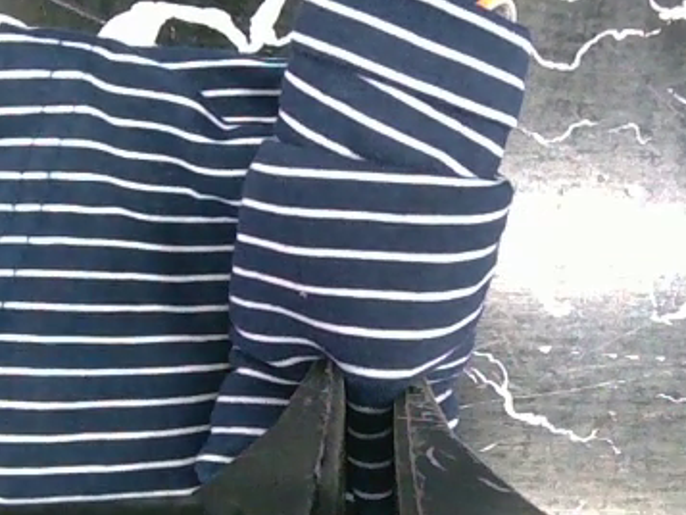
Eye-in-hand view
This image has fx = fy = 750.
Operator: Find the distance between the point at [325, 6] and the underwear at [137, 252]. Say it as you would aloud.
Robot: Six centimetres
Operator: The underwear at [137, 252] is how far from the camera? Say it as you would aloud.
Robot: Fifteen centimetres
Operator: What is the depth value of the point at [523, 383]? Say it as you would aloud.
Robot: Seventeen centimetres
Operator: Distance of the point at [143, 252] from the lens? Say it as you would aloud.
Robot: Fifteen centimetres
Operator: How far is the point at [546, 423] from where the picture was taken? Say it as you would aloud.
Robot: Seventeen centimetres
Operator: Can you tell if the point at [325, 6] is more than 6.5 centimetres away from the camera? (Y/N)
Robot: Y
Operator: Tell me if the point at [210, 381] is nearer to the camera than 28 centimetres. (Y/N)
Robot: Y
